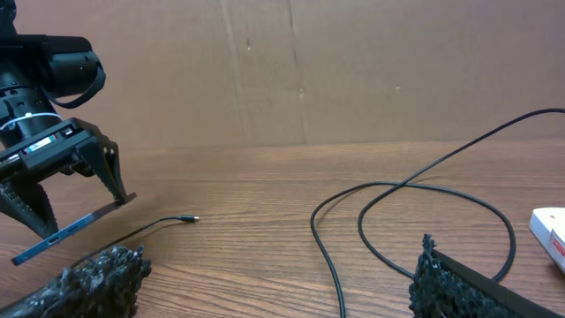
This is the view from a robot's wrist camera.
distance from camera to the cardboard wall located at (309, 71)?
1. 0.343 m
2. 0.587 m
2. 0.587 m
Give me the direct distance from the cardboard wall located at (309, 71) to the phone located at (71, 229).
1. 0.950 m
2. 0.338 m
3. 0.477 m
4. 0.673 m
3. 0.477 m
For this image, determine the depth of pixel (533, 214).
1. 0.158 m
2. 0.039 m
3. 0.078 m
4. 0.318 m
4. 0.318 m
How far back from pixel (46, 128) is pixel (422, 168) along the optical axis?
1. 0.187 m
2. 0.280 m
1. 0.187 m
Along the viewing direction, how far away is the phone located at (71, 229)?
1. 0.269 m
2. 0.142 m
3. 0.508 m
4. 0.075 m
1. 0.269 m
I'd like the distance from the camera to pixel (527, 272).
1. 0.198 m
2. 0.140 m
3. 0.395 m
4. 0.280 m
4. 0.280 m
From this vantage point, how far off is pixel (267, 130)?
1. 1.400 m
2. 0.672 m
2. 0.672 m
How far away does pixel (509, 171) sit from the point where this was shot?
1. 0.887 m
2. 0.305 m
3. 0.435 m
4. 0.622 m
3. 0.435 m
